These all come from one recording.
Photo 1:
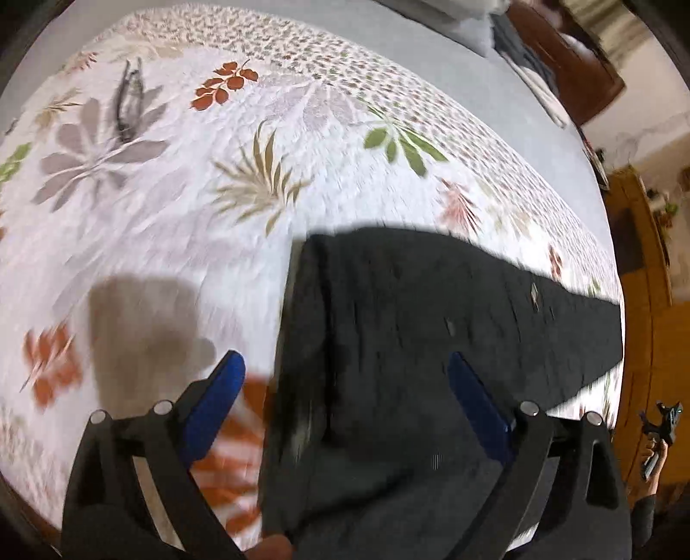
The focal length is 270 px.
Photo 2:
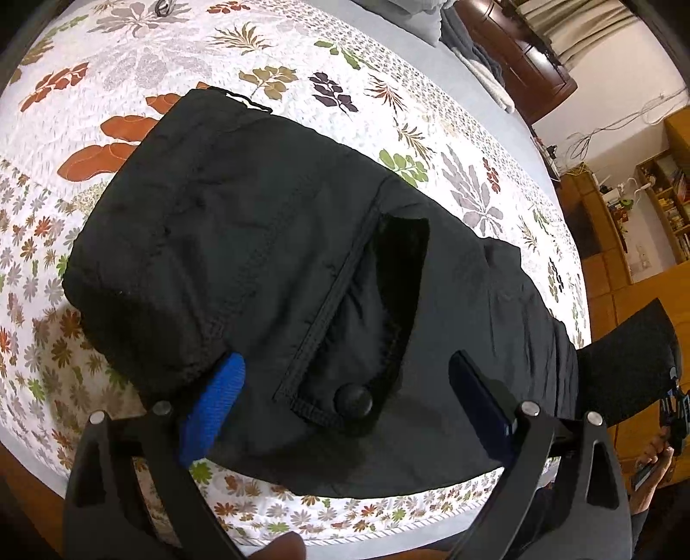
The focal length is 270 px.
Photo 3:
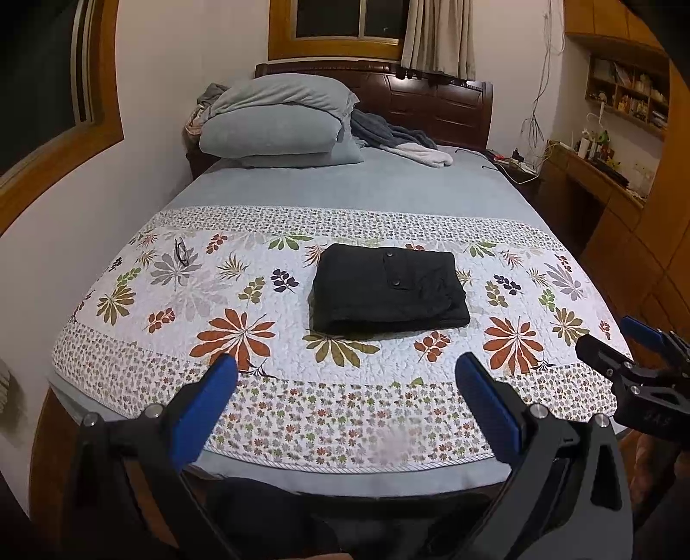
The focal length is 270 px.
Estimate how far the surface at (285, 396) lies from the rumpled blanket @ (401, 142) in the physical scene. 146.1 cm
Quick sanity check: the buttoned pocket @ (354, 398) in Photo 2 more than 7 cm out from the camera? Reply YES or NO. YES
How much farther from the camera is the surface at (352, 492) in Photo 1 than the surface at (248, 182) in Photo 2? 6.0 cm
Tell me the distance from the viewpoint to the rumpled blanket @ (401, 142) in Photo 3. 137.5 cm
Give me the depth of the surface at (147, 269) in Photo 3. 61.3 cm
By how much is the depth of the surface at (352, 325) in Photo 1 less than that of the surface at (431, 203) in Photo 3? 77.6 cm
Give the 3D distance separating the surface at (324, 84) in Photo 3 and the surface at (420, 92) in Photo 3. 92.6 cm
